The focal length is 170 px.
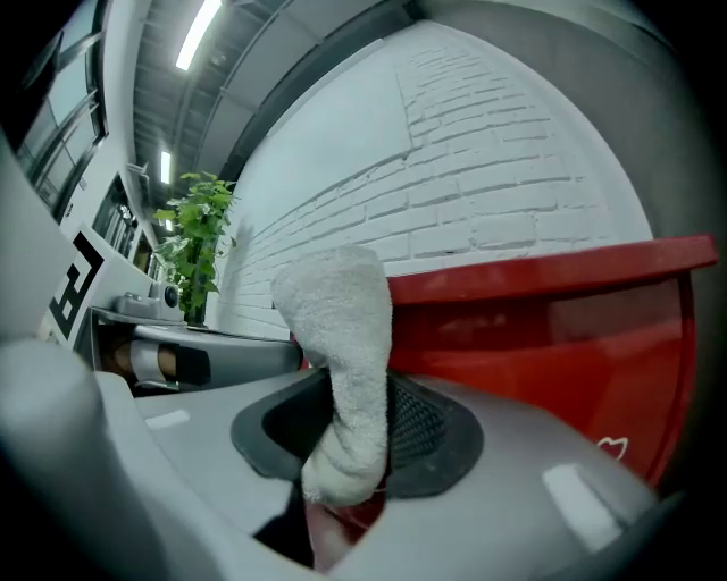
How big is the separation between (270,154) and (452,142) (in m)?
1.706

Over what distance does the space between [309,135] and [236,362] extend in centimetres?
124.2

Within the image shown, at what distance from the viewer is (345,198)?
0.513 meters

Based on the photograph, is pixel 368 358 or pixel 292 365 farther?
pixel 292 365

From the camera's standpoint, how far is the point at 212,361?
0.216 feet

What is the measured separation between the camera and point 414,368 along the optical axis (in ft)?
0.317

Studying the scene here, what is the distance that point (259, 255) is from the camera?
2.835 feet

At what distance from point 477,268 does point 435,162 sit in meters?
0.422

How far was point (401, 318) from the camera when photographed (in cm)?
11.3

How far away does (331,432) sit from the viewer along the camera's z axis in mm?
82

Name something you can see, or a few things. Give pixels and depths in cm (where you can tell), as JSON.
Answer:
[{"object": "cloth", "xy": [347, 353], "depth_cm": 7.9}, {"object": "box", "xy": [544, 330]}]

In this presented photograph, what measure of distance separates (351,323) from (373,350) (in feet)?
0.058

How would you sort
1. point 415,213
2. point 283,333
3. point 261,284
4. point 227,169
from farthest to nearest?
1. point 227,169
2. point 261,284
3. point 283,333
4. point 415,213

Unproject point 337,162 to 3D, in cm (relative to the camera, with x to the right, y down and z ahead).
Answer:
(-9.4, -46.8, 57.9)

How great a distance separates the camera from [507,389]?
0.205 ft

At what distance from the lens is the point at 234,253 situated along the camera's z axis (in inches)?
48.94

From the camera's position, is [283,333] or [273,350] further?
[283,333]

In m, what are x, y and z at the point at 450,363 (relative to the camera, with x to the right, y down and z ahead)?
(0.048, 0.044, 0.083)
